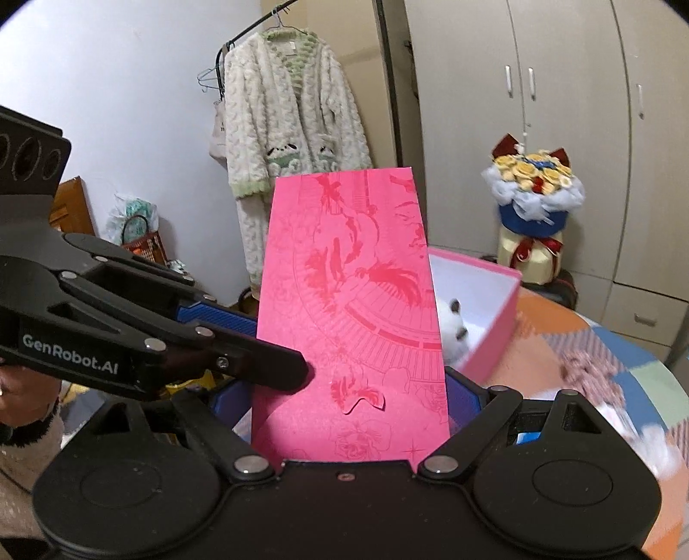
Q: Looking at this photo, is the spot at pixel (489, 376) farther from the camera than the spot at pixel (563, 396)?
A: yes
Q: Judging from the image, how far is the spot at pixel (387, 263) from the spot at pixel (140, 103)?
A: roughly 154.7 cm
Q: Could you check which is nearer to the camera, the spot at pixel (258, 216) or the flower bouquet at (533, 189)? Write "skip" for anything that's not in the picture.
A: the flower bouquet at (533, 189)
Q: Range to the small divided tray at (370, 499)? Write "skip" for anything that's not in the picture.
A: skip
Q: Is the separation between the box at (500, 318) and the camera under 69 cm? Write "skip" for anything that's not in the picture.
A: yes
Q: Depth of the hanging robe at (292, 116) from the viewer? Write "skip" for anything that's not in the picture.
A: roughly 95.7 cm
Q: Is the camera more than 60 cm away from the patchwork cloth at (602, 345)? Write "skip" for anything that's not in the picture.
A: no
